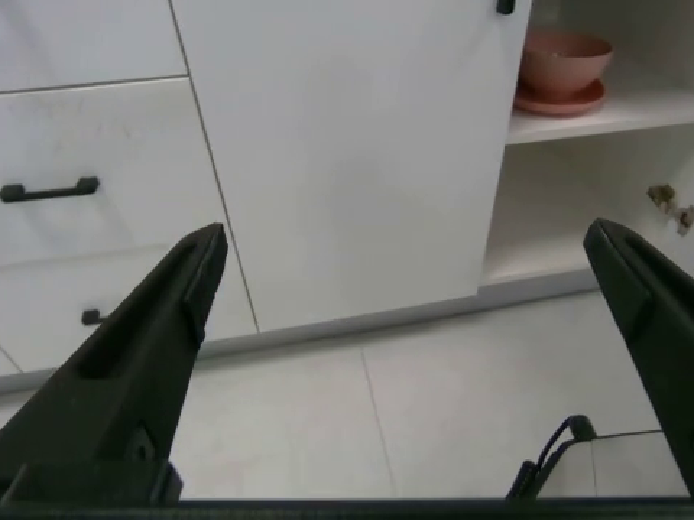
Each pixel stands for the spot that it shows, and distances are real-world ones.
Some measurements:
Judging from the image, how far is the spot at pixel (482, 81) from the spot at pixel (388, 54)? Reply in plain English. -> The spot at pixel (388, 54) lies at a distance from the spot at pixel (482, 81) of about 12.5 cm.
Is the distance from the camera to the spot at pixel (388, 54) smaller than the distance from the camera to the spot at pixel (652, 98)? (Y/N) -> Y
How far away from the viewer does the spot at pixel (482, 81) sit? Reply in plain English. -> In camera coordinates, the spot at pixel (482, 81) has a depth of 57.1 cm.
